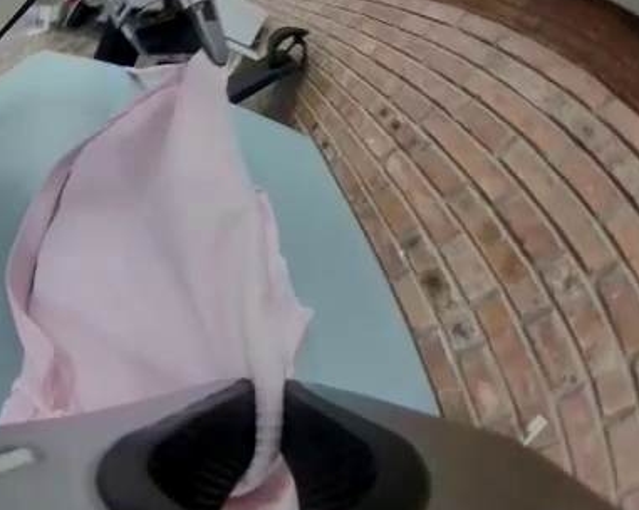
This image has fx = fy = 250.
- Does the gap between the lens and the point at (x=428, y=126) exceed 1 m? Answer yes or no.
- no
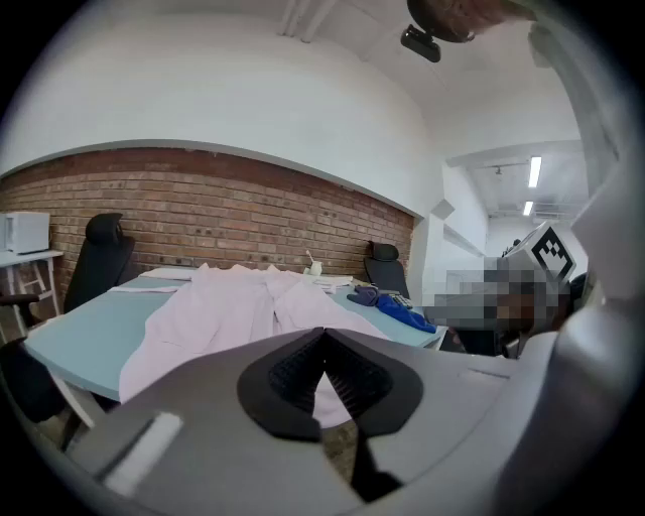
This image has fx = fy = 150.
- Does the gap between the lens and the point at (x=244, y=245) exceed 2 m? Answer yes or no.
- no
